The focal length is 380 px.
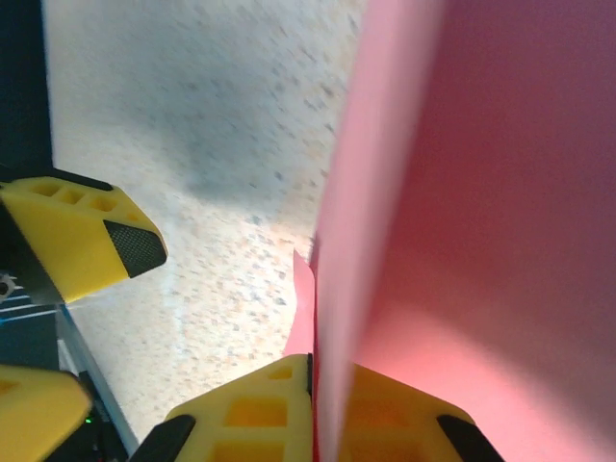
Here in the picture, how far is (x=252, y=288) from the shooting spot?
0.589ft

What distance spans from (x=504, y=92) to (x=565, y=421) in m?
0.077

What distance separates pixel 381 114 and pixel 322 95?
0.030 metres

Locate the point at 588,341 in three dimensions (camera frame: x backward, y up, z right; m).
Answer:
(-0.081, -0.023, 0.060)

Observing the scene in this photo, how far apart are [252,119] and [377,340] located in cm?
10.7

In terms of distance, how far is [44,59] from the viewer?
1.881 feet

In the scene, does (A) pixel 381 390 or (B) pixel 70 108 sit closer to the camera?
(A) pixel 381 390

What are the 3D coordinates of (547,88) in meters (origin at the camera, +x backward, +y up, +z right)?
(-0.082, 0.032, 0.052)

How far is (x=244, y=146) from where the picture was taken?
17.3 cm

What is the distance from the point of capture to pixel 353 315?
127 mm

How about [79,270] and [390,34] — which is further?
[79,270]

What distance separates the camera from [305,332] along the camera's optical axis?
0.495 ft

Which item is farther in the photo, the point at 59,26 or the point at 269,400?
the point at 59,26

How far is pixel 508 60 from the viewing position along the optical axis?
86 millimetres

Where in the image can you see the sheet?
(481, 193)

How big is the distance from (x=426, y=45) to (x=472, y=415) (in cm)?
10.0

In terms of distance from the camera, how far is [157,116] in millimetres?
248

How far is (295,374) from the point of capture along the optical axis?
3.11 inches
